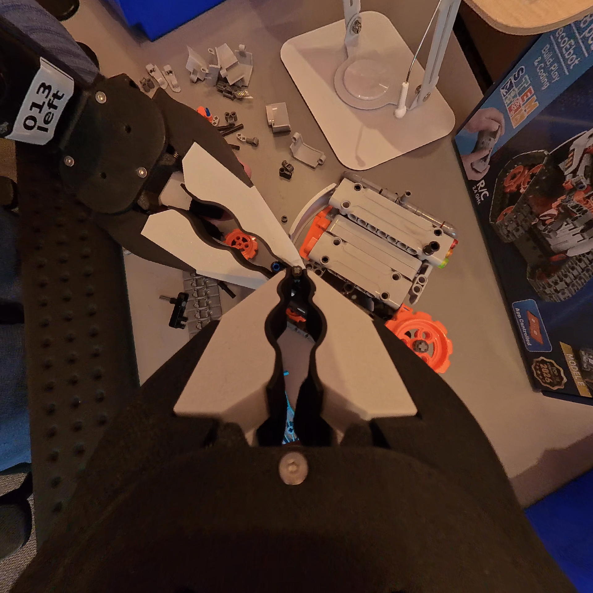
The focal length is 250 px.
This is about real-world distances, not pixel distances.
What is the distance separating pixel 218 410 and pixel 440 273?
0.983ft

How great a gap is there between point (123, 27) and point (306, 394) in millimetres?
558

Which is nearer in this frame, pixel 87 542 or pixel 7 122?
pixel 87 542

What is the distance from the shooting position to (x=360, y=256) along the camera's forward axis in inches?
6.82

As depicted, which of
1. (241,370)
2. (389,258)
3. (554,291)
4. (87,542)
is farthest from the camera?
(554,291)

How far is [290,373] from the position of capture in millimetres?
268

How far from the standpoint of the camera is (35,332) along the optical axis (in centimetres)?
25.3

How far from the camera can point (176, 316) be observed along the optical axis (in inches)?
10.58

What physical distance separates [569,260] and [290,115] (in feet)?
1.119

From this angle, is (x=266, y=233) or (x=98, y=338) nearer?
(x=266, y=233)

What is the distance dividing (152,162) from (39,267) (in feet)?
0.761

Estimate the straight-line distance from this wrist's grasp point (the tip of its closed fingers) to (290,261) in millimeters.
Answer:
10

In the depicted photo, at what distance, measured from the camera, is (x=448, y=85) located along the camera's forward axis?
33.9cm

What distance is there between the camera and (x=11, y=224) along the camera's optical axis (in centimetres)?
29.6

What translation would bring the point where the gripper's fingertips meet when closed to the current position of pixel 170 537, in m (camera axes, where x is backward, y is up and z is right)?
(0.112, -0.054, -0.021)

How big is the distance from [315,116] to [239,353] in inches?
14.00

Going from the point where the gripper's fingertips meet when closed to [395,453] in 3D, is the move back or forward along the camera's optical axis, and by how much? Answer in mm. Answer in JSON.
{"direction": "back", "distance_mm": 100}

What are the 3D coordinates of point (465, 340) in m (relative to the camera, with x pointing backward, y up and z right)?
(-0.275, -0.049, 0.186)

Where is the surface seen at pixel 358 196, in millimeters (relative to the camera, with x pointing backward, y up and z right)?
(-177, 71, 44)

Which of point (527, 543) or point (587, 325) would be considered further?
point (587, 325)

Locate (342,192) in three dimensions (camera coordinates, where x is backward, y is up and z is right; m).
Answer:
(-0.177, 0.074, 0.033)

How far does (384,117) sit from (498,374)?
0.339 metres

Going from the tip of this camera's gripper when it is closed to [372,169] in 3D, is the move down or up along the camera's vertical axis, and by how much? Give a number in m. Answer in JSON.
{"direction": "up", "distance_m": 0.145}

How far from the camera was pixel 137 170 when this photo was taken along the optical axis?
14.5 centimetres

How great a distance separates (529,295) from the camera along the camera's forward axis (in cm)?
25.2

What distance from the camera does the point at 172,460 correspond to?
0.051m

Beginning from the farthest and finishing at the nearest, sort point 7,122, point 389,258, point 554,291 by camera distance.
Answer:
1. point 554,291
2. point 389,258
3. point 7,122
